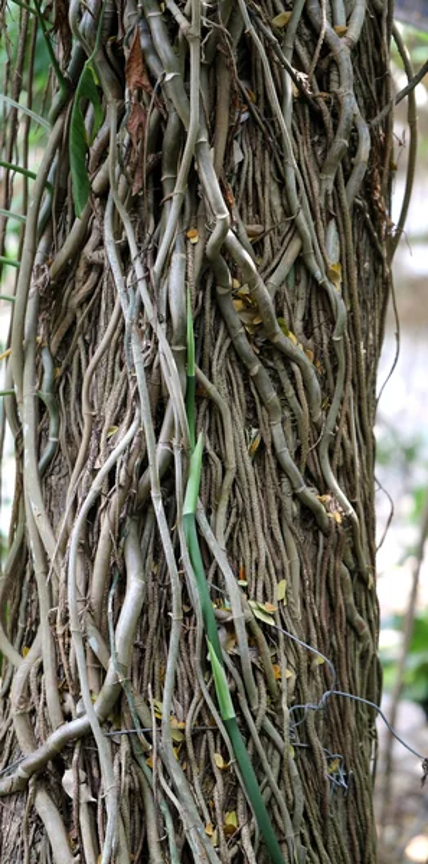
Q: Next: overall length of the dead leaf fragment at pixel (137, 66).
A: The longest side of the dead leaf fragment at pixel (137, 66) is approximately 6 cm.
Q: How long is the green foliage at pixel (82, 137), measured along its longest visible side?
A: The real-world length of the green foliage at pixel (82, 137) comes to approximately 15 cm.
Q: For the log: distance between the dead leaf fragment at pixel (137, 66) and the green foliage at pixel (82, 137)?
A: The distance of the dead leaf fragment at pixel (137, 66) from the green foliage at pixel (82, 137) is about 11 cm.
